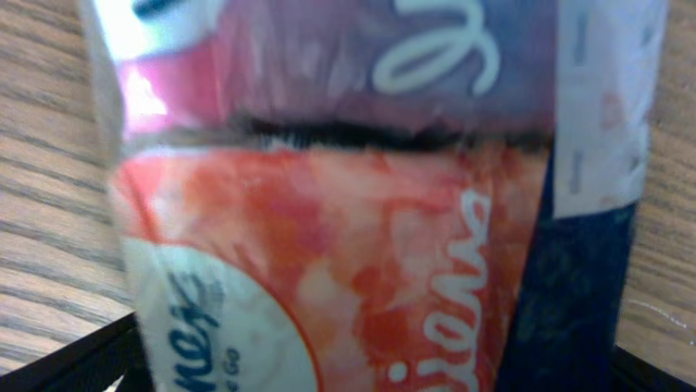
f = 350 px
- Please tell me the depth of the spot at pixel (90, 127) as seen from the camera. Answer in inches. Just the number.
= 3.7
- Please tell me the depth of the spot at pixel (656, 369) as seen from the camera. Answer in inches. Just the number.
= 2.4
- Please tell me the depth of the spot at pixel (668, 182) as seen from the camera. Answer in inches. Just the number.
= 4.2
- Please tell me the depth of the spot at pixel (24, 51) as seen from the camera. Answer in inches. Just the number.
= 3.5
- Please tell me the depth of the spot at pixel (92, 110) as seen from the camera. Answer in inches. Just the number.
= 3.6
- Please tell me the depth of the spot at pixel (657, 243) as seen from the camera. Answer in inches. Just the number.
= 4.4
